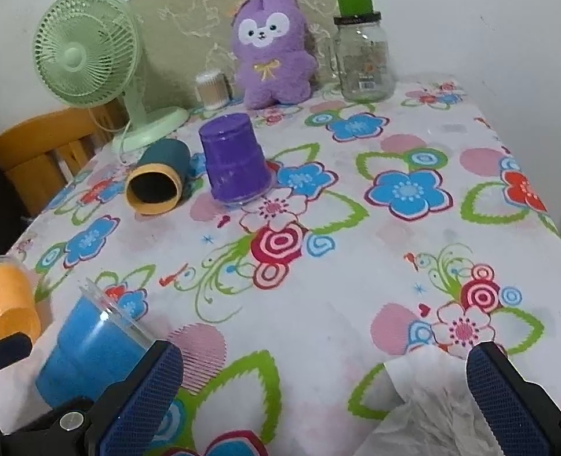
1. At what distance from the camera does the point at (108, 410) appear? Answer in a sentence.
The distance between the lens and the point at (108, 410) is 2.9 inches.
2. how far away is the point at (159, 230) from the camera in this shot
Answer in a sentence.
From the viewpoint of this photo, the point at (159, 230) is 14.4 inches away.
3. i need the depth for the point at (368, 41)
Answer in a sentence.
From the viewpoint of this photo, the point at (368, 41) is 18.0 inches away.
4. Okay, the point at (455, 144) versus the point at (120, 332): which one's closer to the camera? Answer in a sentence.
Comparing the point at (455, 144) with the point at (120, 332), the nearer to the camera is the point at (120, 332).
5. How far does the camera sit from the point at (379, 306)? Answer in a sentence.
The depth of the point at (379, 306) is 8.7 inches.
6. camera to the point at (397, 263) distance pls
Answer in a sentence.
The estimated depth of the point at (397, 263) from the camera is 9.8 inches.
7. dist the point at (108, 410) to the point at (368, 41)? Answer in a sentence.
The distance separating the point at (108, 410) and the point at (368, 41) is roughly 20.7 inches.
